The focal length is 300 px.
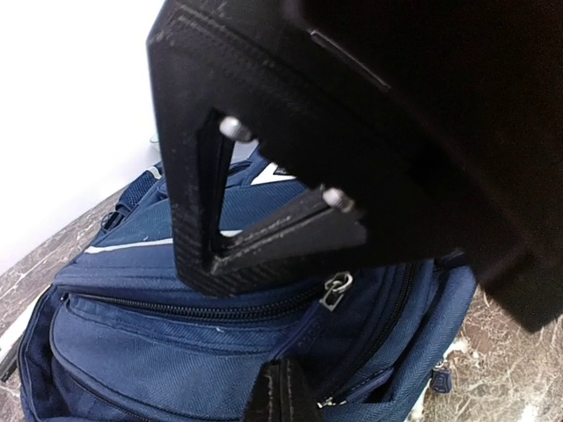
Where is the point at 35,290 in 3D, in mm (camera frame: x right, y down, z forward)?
(-360, 118, 347)

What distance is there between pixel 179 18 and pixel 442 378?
20.4cm

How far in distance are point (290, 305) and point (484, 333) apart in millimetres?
156

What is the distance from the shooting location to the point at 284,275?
0.076 m

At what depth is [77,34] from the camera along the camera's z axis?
1.433 feet

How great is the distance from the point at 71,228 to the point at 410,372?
0.587 meters

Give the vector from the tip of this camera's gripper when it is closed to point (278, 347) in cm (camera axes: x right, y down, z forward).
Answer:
(-0.1, -0.6, 0.7)

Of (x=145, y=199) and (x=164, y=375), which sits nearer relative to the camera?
(x=164, y=375)

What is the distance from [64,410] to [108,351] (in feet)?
0.200

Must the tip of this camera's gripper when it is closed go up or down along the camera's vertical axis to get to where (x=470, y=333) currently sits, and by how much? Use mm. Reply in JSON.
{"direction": "down", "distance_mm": 29}

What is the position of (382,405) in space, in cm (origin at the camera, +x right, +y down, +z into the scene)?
(4.1, 7.4, 9.4)

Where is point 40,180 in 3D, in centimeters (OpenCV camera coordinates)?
(-46.3, -6.3, 47.4)

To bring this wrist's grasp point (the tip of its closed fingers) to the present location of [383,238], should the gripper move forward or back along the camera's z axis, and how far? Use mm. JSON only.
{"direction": "back", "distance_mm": 40}

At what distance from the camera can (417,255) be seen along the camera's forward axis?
0.053 meters

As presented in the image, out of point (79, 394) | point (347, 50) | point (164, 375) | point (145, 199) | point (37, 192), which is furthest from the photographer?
point (37, 192)

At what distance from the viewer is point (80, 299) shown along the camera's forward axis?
0.175 meters

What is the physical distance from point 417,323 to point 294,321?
5.9 centimetres

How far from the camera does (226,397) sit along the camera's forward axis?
0.093 metres

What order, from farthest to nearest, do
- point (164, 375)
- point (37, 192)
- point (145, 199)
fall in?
point (37, 192)
point (145, 199)
point (164, 375)

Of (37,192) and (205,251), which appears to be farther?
(37,192)

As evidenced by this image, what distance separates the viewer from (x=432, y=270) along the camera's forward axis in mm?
144

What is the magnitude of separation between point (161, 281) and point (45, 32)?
0.599m

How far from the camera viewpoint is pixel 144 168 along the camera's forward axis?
24.33 inches

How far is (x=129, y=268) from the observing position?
6.19 inches

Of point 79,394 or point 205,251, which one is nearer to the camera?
point 205,251

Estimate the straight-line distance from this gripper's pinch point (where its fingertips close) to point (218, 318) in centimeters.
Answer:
3.4

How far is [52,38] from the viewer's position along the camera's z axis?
40.5 centimetres
